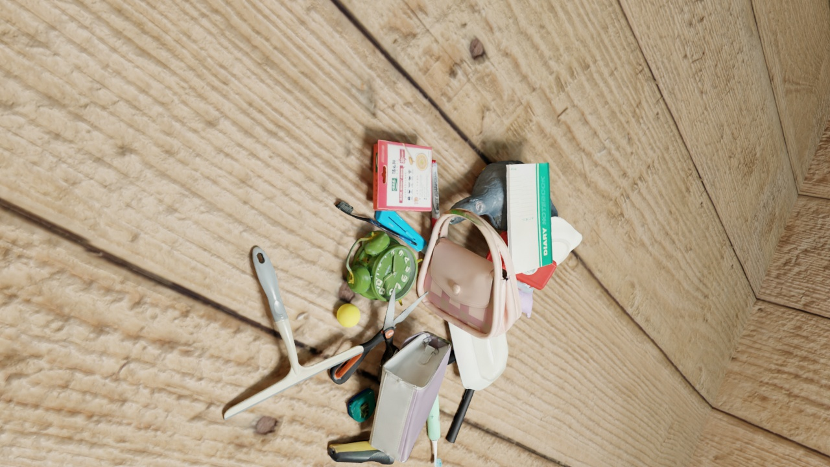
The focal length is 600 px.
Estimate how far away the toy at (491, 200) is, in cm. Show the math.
Opposite edges: (520, 161), (490, 222)
Actual span across the line of sight ~ 13.8 cm
Span in the image = sqrt((520 - 490)**2 + (222 - 161)**2) = 68 px
Depth = focal length * actual span / span in the image = 600 * 13.8 / 68 = 121.8 cm
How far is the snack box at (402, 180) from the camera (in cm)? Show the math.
Opposite edges: (402, 142), (402, 210)
Actual span across the line of sight ~ 11.5 cm
Span in the image = 210 - 142 = 68 px
Depth = focal length * actual span / span in the image = 600 * 11.5 / 68 = 101.5 cm
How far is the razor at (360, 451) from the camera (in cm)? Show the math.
Opposite edges: (328, 454), (390, 457)
Actual span across the line of sight ~ 11.8 cm
Span in the image = sqrt((390 - 328)**2 + (457 - 454)**2) = 62 px
Depth = focal length * actual span / span in the image = 600 * 11.8 / 62 = 114.2 cm
